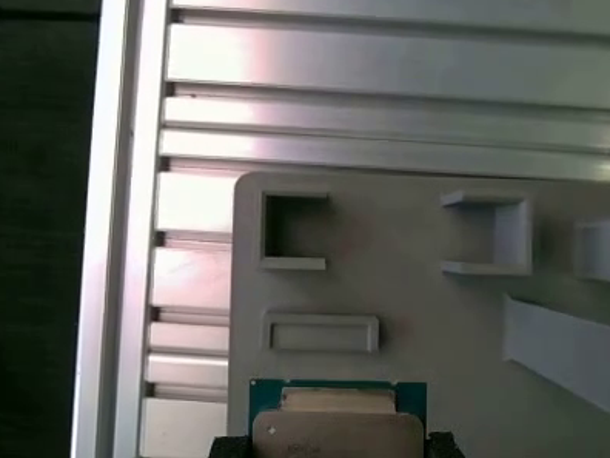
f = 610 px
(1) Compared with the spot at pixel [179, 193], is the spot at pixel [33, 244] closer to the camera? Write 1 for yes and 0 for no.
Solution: 0
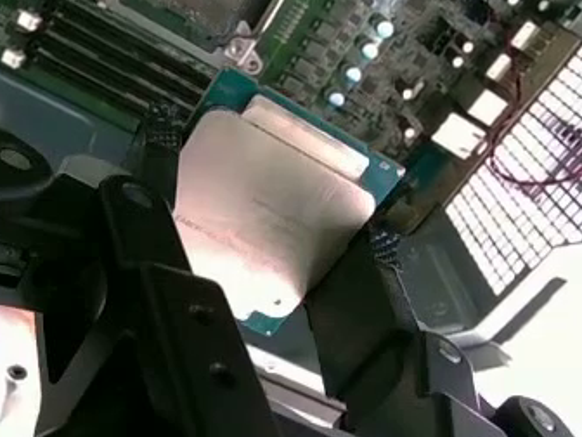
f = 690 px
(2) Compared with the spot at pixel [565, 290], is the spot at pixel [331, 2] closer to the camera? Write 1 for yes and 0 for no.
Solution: 0
